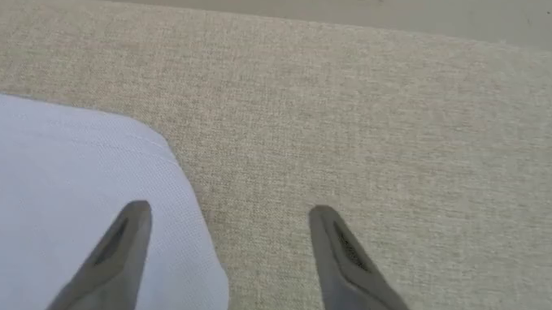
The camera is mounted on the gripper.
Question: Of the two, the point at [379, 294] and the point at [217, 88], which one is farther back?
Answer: the point at [217, 88]

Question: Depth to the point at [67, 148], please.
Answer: ~15.2 cm

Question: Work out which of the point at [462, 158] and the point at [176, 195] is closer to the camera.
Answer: the point at [176, 195]

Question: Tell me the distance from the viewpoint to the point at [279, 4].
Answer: ~64.8 cm

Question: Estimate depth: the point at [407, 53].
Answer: ~21.0 cm

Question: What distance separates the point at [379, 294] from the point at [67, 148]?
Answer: ~12.9 cm

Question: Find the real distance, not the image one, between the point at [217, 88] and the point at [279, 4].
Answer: ~51.3 cm

